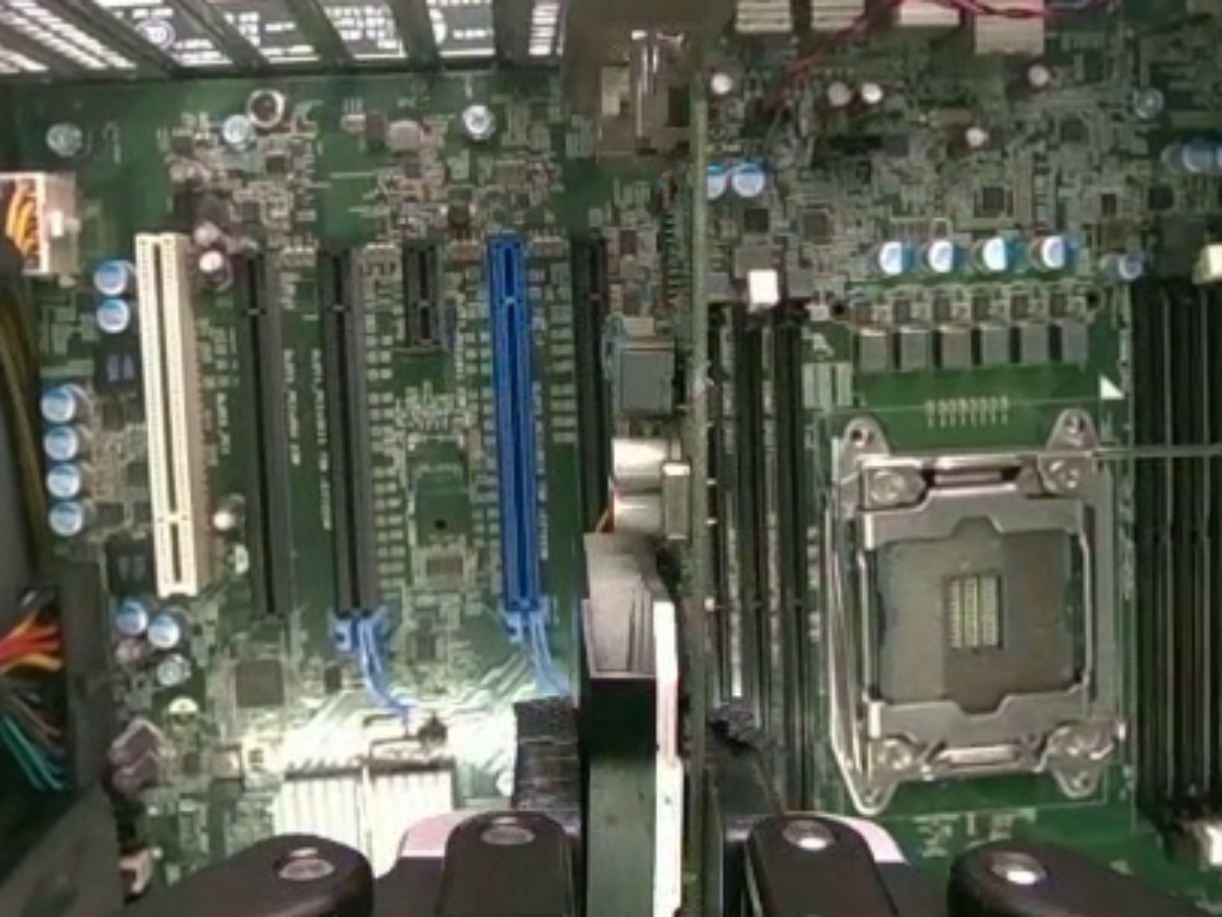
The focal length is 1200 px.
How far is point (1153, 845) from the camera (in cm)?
31.3
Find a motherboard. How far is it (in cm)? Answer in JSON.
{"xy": [385, 340], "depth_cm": 29.4}
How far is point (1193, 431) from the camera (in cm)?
30.5
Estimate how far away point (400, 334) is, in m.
0.29
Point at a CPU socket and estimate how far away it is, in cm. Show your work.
Position in the image: (969, 561)
Edge pixels: (965, 455), (975, 775)
Size in pixels = sqrt((975 - 965)**2 + (775 - 455)**2) = 320 px
True size ~ 8.4 cm
Depth = focal length * true size / size in pixels = 1200 * 8.4 / 320 = 31.5 cm
